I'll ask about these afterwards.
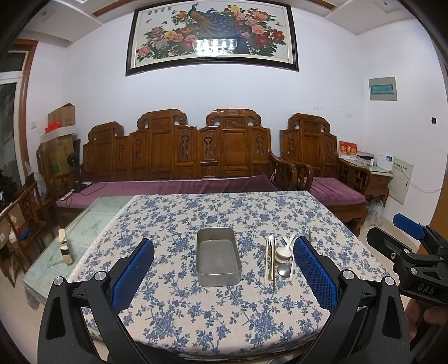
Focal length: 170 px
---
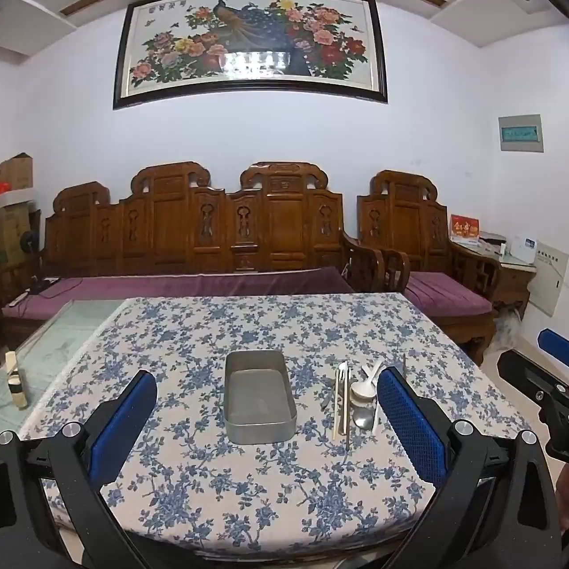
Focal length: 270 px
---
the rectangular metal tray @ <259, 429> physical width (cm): 13.6
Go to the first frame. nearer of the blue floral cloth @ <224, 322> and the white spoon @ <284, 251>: blue floral cloth
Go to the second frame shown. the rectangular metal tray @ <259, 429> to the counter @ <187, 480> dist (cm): 14.4
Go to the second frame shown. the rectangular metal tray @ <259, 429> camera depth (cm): 39.5
